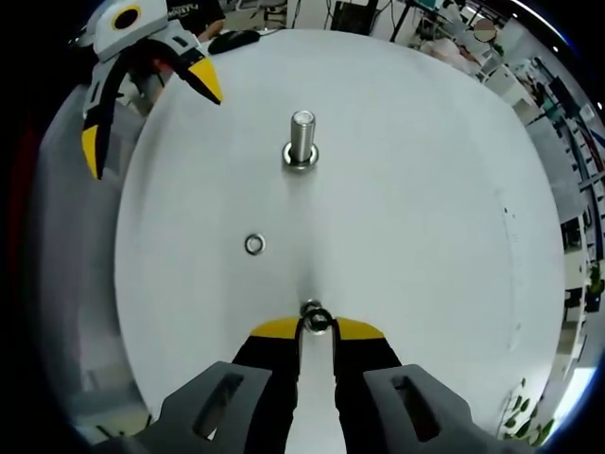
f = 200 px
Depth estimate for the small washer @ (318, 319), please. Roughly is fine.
0.12 meters.

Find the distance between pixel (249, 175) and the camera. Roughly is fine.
It's about 0.19 meters away.

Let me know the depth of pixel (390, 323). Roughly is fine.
Close to 0.17 meters.

